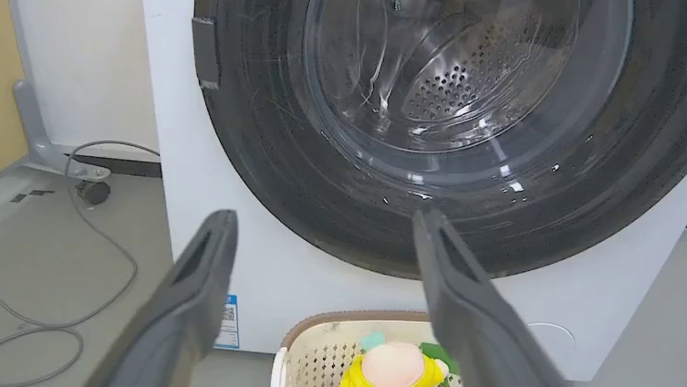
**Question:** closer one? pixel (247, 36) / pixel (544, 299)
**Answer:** Pretty sure it's pixel (247, 36).

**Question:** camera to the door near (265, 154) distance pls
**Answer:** Depth: 46.5 centimetres.

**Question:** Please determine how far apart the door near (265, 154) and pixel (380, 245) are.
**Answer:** Estimated: 16.7 centimetres.

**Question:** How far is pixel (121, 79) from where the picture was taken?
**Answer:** It's about 102.8 centimetres away.

